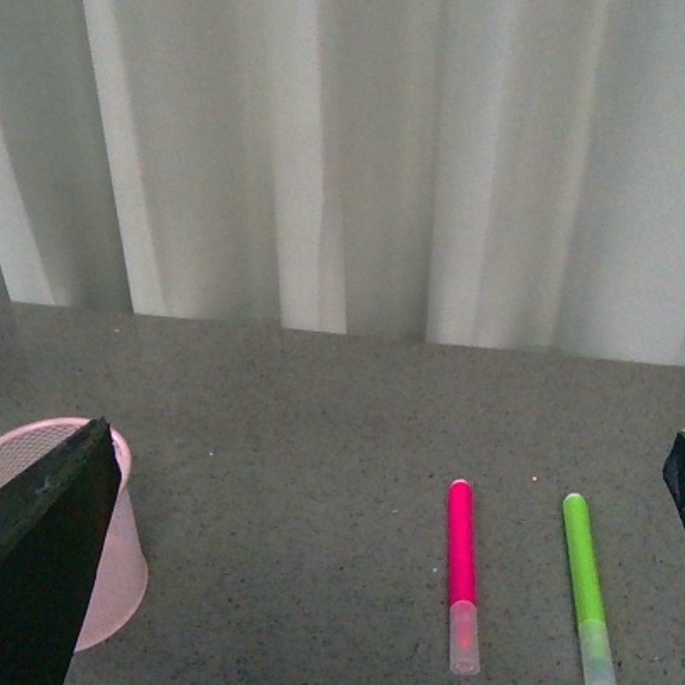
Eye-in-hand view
Pointing the fingers straight at the green marker seen at (586, 580) calls for a shift of 0.144m right and 0.275m down.
Ignoring sideways offset, the green marker seen at (586, 580) is ahead of the fingertips along the gripper's axis by 0.181m.
Before approaching the pale cap seen at (464, 641), the arm must first move 0.067m right and 0.281m down.
Moving straight along its axis, the tool tip reaches the level of the pale cap seen at (464, 641) after 0.147m.
